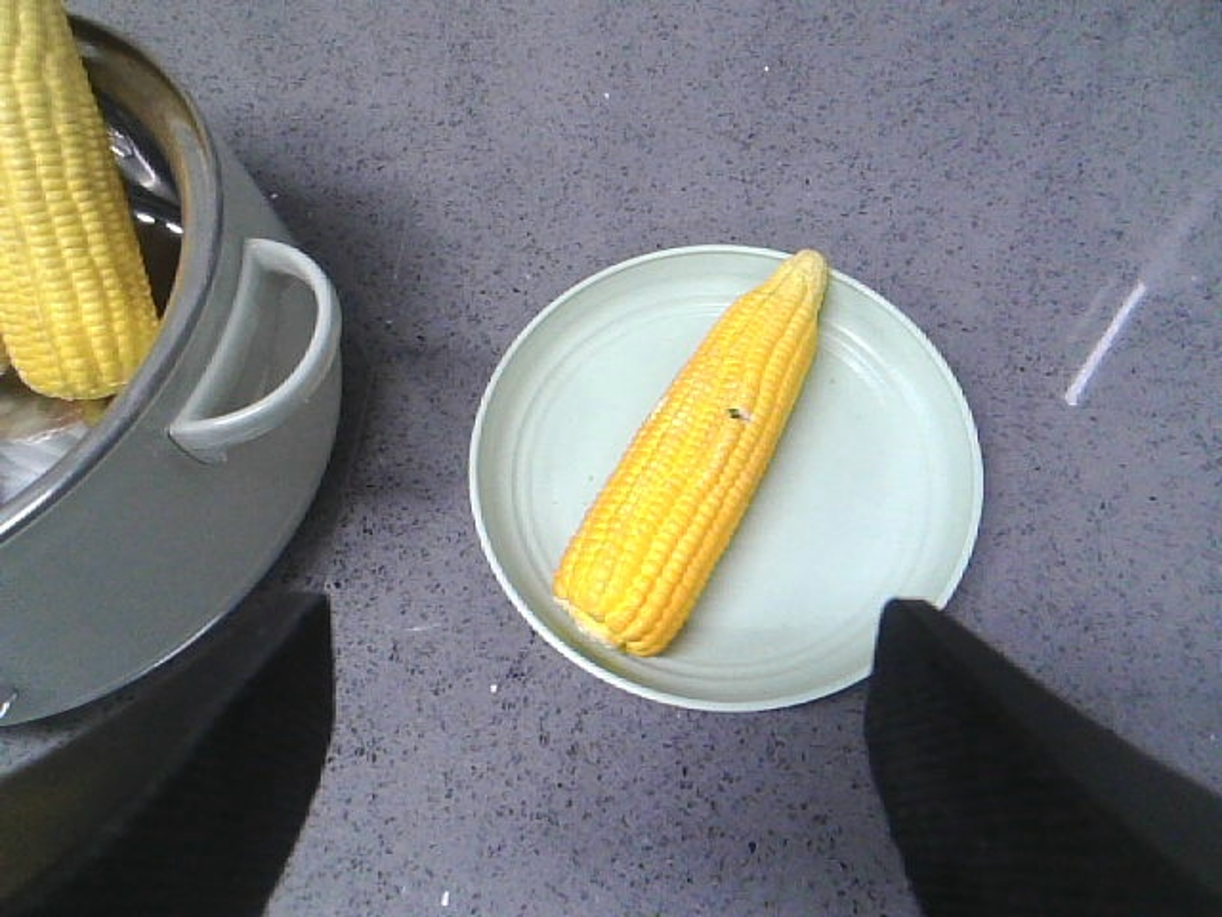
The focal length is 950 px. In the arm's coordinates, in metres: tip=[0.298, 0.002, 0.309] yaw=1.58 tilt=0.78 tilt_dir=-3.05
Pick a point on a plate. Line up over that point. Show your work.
Plate: pixel (863, 516)
Where the gripper would land: (651, 778)
Offset right in the image: about 0.083 m
Offset up in the image: about 0.095 m
Image right, in the arm's axes = (cos(yaw), sin(yaw)) = (cos(1.58), sin(1.58)) = (-0.009, 1.000)
Image up, in the arm's axes = (-sin(yaw), cos(yaw)) = (-1.000, -0.009)
Move = offset right * image right + offset up * image up = 0.083 * (-0.009, 1.000) + 0.095 * (-1.000, -0.009) = (-0.096, 0.082) m
Goal = tip + move = (0.298, 0.002) + (-0.096, 0.082) = (0.202, 0.084) m
Distance to move = sqrt((-0.096)^2 + 0.082^2) = 0.126 m
Already lined up (within 0.02 m)? 0.126 >= 0.02, so no
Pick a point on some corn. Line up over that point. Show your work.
Corn: pixel (638, 562)
Where the gripper would land: (651, 778)
Offset right in the image: about -0.003 m
Offset up in the image: about 0.066 m
Image right, in the arm's axes = (cos(yaw), sin(yaw)) = (cos(1.58), sin(1.58)) = (-0.009, 1.000)
Image up, in the arm's axes = (-sin(yaw), cos(yaw)) = (-1.000, -0.009)
Move = offset right * image right + offset up * image up = -0.003 * (-0.009, 1.000) + 0.066 * (-1.000, -0.009) = (-0.066, -0.004) m
Goal = tip + move = (0.298, 0.002) + (-0.066, -0.004) = (0.232, -0.002) m
Distance to move = sqrt((-0.066)^2 + (-0.004)^2) = 0.066 m
Already lined up (within 0.02 m)? 0.066 >= 0.02, so no
